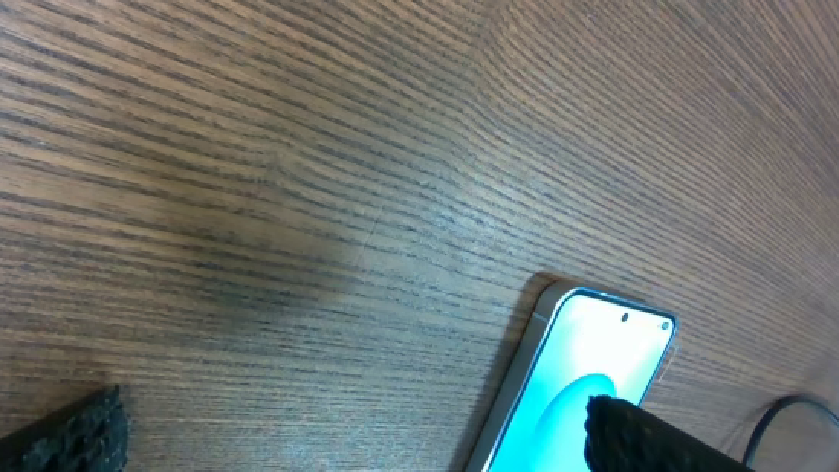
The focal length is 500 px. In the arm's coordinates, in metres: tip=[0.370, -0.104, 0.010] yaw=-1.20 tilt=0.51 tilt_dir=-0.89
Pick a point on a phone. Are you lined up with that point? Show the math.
Phone: at (596, 341)
Spot straight below the gripper: (311, 360)
Offset right in the picture ≈ 0.093 m
Offset up in the picture ≈ -0.015 m (as if seen from straight overhead; perspective puts the point's pixel above the landing spot)
Picture right, in the arm's axes = (cos(yaw), sin(yaw)) = (cos(-1.20), sin(-1.20)) = (0.362, -0.932)
Picture up, in the arm's axes = (-sin(yaw), cos(yaw)) = (0.932, 0.362)
Move = offset right * picture right + offset up * picture up = 0.093 * (0.362, -0.932) + (-0.015) * (0.932, 0.362) = (0.020, -0.092) m
Goal = tip + move = (0.370, -0.104) + (0.020, -0.092) = (0.390, -0.196) m
Distance to move = sqrt(0.020^2 + (-0.092)^2) = 0.094 m
Lined up (within 0.02 m)? 0.094 >= 0.02, so no
